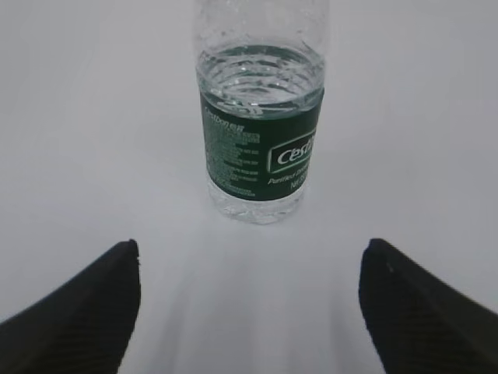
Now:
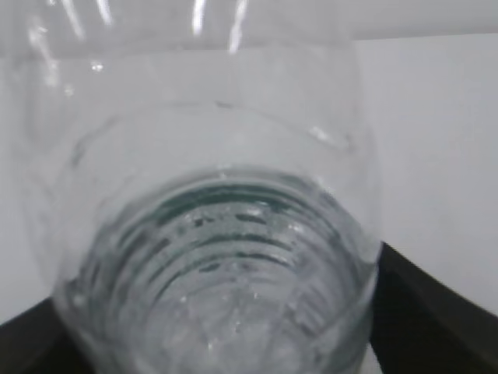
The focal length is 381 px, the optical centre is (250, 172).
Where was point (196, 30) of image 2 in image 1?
out of view
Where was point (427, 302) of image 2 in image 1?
on the gripper
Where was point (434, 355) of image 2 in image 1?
on the gripper
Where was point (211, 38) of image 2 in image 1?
out of view
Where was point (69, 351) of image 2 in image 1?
on the gripper
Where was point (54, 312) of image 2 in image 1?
on the gripper
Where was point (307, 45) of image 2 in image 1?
out of view
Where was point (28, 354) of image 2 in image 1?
on the gripper
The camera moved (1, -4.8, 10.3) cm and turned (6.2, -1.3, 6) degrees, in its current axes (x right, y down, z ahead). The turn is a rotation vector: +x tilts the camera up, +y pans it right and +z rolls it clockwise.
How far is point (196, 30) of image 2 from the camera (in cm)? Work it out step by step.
In image 1: out of view, so can't triangulate
Depth ≈ 36.1 cm
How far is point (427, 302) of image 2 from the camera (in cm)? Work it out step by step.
In image 1: it moves with the camera, so can't triangulate
Depth ≈ 8.1 cm
